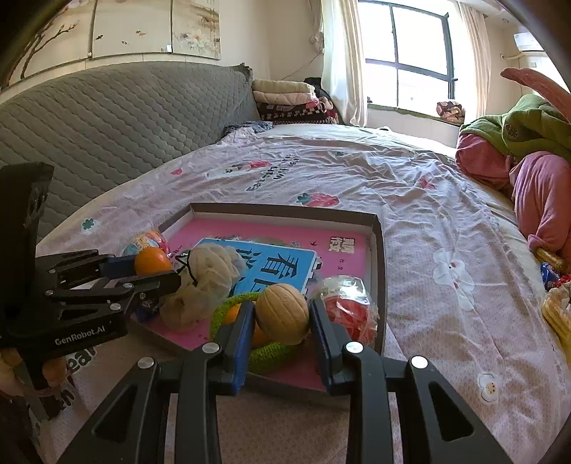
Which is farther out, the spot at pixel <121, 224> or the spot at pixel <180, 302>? The spot at pixel <121, 224>.
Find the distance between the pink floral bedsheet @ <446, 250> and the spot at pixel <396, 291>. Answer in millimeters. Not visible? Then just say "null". 124mm.
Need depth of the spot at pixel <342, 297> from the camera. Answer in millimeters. 133mm.
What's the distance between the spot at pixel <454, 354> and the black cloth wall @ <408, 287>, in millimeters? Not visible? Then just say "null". null
